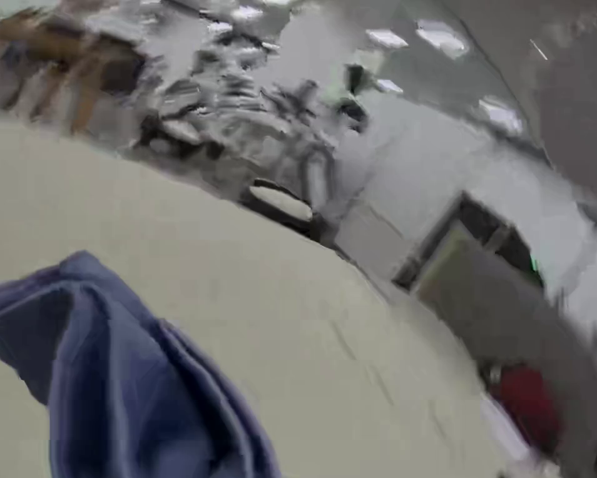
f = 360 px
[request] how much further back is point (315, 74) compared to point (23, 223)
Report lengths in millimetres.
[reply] 5338
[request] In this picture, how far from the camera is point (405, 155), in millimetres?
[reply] 3398
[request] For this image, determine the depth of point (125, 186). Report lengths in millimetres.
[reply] 731
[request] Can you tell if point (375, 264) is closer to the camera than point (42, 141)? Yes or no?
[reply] No.
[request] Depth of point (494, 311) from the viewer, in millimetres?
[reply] 1184
